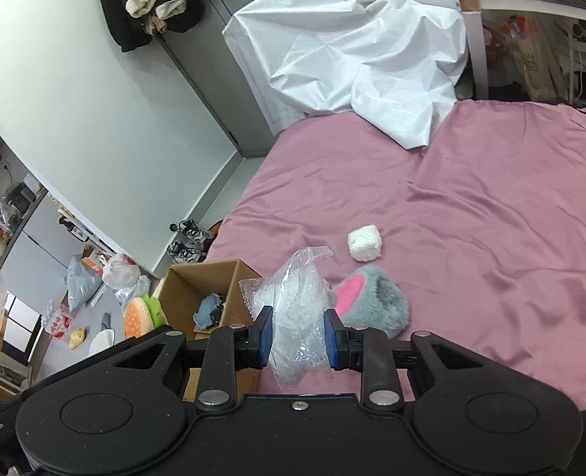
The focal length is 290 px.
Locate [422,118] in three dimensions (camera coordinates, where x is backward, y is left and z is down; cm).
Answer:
(-46.7, -23.8, -22.3)

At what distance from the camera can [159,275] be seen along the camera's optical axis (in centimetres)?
137.6

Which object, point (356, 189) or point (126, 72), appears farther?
point (126, 72)

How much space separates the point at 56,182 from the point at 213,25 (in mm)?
983

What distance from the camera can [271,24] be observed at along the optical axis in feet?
2.12

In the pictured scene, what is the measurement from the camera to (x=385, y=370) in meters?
0.07

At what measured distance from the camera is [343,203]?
1.518 ft

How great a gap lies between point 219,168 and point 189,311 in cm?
135.1

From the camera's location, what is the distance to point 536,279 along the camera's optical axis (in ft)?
0.72

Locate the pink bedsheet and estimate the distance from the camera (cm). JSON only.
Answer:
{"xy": [486, 220], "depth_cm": 31.2}

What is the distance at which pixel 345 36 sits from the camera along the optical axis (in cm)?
65.7

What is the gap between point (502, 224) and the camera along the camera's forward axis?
11.66 inches

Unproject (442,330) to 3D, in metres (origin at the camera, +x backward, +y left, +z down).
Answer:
(-0.266, -0.158, 0.097)

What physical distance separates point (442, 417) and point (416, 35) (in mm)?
730

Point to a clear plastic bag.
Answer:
(298, 311)

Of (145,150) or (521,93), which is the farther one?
(145,150)

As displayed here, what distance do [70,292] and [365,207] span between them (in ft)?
6.99

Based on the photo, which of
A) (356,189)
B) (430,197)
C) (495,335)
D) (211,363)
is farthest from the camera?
(356,189)

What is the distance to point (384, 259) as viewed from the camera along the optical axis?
1.185 ft
